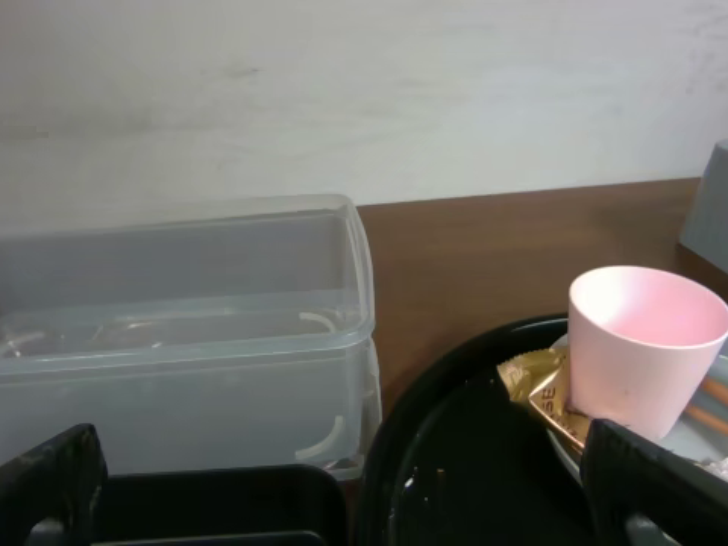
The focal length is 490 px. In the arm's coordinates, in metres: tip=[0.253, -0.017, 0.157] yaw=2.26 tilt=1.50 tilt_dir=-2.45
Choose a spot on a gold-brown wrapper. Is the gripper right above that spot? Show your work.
Gold-brown wrapper: at (533, 372)
Spot straight below the gripper: below the picture
Error right in the picture ≈ 0.103 m
Error up in the picture ≈ 0.152 m
Picture right, in the arm's axes = (cos(yaw), sin(yaw)) = (cos(2.26), sin(2.26)) = (-0.636, 0.772)
Picture up, in the arm's axes = (-sin(yaw), cos(yaw)) = (-0.772, -0.636)
Move = error right × picture right + error up × picture up = 0.103 × (-0.636, 0.772) + 0.152 × (-0.772, -0.636) = (-0.183, -0.017) m
Target = tip + move = (0.253, -0.017) + (-0.183, -0.017) = (0.070, -0.034) m
Length of the move = √((-0.183)² + (-0.017)²) = 0.184 m
Lined up (within 0.02 m)? 0.184 ≥ 0.02, so no
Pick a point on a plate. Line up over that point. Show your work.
Plate: at (690, 440)
Spot straight below the gripper: below the picture
Error right in the picture ≈ 0.198 m
Error up in the picture ≈ 0.136 m
Picture right, in the arm's axes = (cos(yaw), sin(yaw)) = (cos(2.26), sin(2.26)) = (-0.636, 0.772)
Picture up, in the arm's axes = (-sin(yaw), cos(yaw)) = (-0.772, -0.636)
Move = error right × picture right + error up × picture up = 0.198 × (-0.636, 0.772) + 0.136 × (-0.772, -0.636) = (-0.231, 0.066) m
Target = tip + move = (0.253, -0.017) + (-0.231, 0.066) = (0.022, 0.049) m
Length of the move = √((-0.231)² + 0.066²) = 0.240 m
Lined up already (within 0.02 m)? 0.240 ≥ 0.02, so no
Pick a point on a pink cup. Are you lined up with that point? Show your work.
Pink cup: at (651, 323)
Spot straight below the gripper: below the picture
Error right in the picture ≈ 0.176 m
Error up in the picture ≈ 0.170 m
Picture right, in the arm's axes = (cos(yaw), sin(yaw)) = (cos(2.26), sin(2.26)) = (-0.636, 0.772)
Picture up, in the arm's axes = (-sin(yaw), cos(yaw)) = (-0.772, -0.636)
Move = error right × picture right + error up × picture up = 0.176 × (-0.636, 0.772) + 0.170 × (-0.772, -0.636) = (-0.243, 0.028) m
Target = tip + move = (0.253, -0.017) + (-0.243, 0.028) = (0.010, 0.011) m
Length of the move = √((-0.243)² + 0.028²) = 0.245 m
Lined up (within 0.02 m)? 0.245 ≥ 0.02, so no
